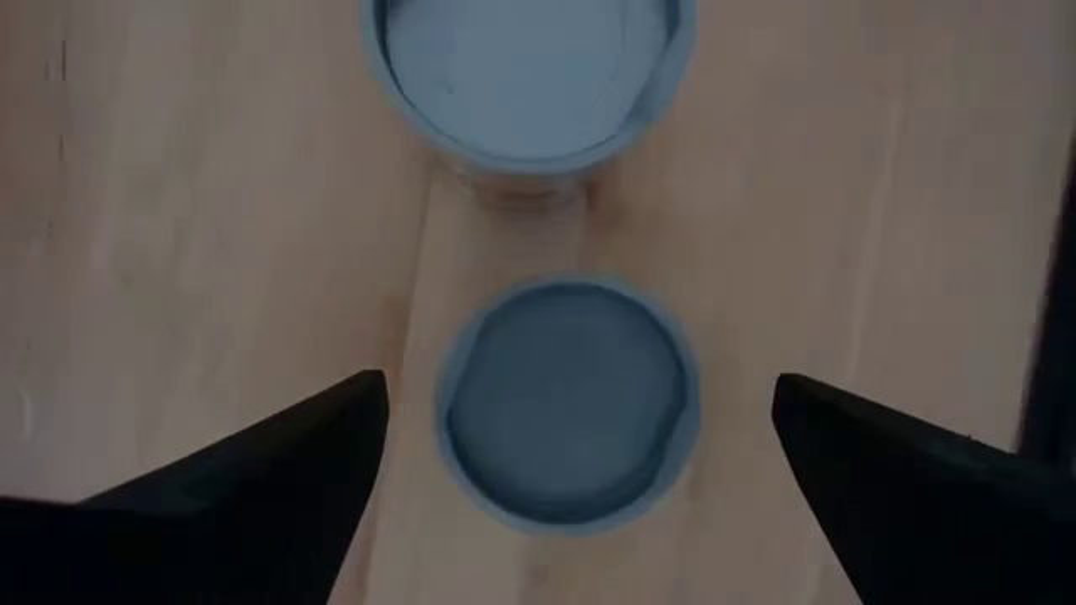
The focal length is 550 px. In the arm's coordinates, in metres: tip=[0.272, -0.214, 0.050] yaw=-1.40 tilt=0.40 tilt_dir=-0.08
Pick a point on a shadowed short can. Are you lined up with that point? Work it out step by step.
Shadowed short can: at (565, 404)
Where the gripper would land: (565, 384)
Offset right in the image ≈ 0.000 m
Offset up in the image ≈ -0.005 m
Image right, in the arm's axes = (cos(yaw), sin(yaw)) = (cos(-1.40), sin(-1.40)) = (0.170, -0.985)
Image up, in the arm's axes = (-sin(yaw), cos(yaw)) = (0.985, 0.170)
Move = offset right × image right + offset up × image up = 0.000 × (0.170, -0.985) + (-0.005) × (0.985, 0.170) = (-0.005, -0.001) m
New position = tip + move = (0.272, -0.214) + (-0.005, -0.001) = (0.267, -0.215) m
Distance to move = √((-0.005)² + (-0.001)²) = 0.005 m
Lined up (within 0.02 m)? 0.005 < 0.02, so yes
